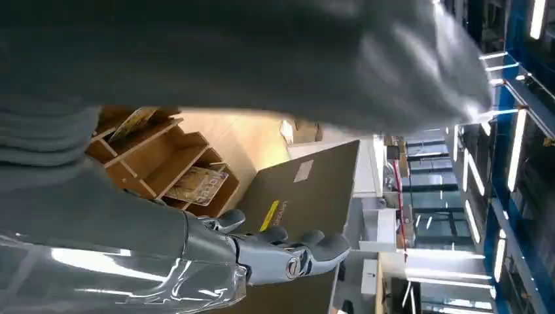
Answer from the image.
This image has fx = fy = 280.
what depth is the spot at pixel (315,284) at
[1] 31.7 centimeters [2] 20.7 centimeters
1
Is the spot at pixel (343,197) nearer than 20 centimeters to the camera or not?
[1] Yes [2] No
2
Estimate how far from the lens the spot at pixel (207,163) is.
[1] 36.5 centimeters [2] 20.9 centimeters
1
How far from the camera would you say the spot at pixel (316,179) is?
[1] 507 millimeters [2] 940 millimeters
1
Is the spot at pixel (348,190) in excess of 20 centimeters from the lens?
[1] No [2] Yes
2
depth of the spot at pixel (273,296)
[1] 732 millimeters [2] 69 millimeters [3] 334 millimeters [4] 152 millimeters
3
